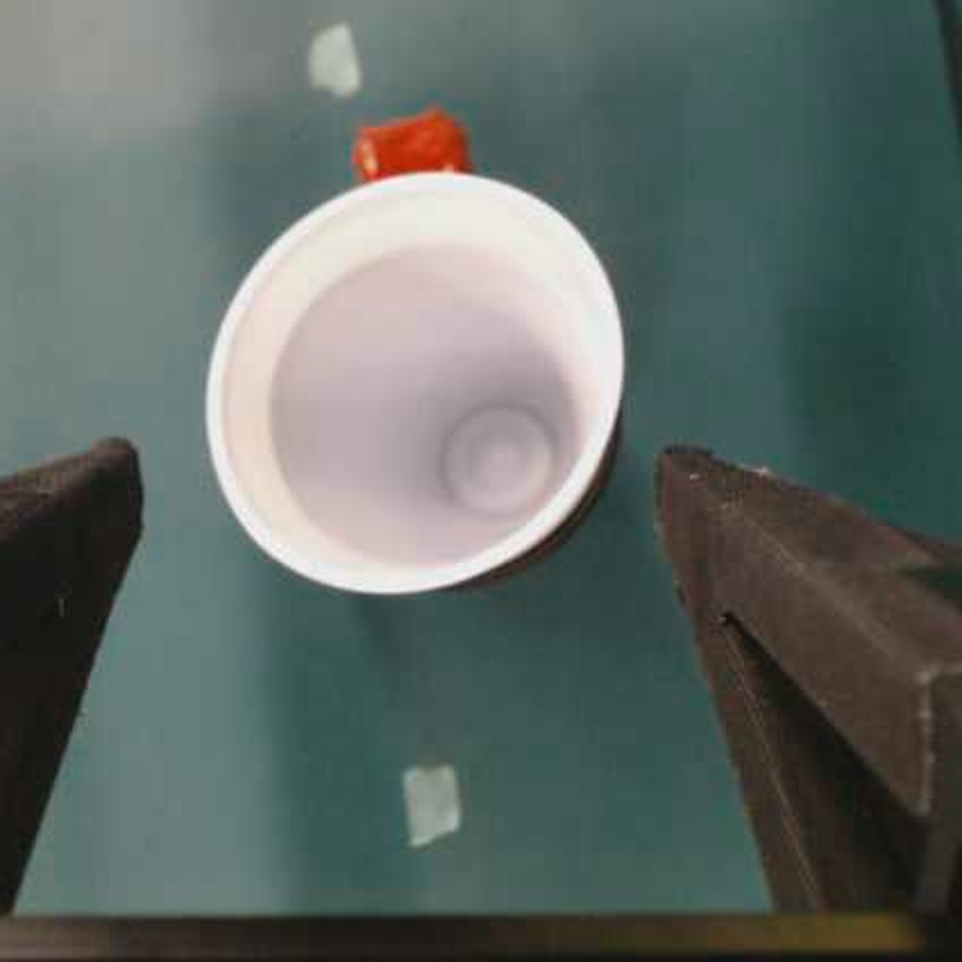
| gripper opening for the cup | 2.9 inches |
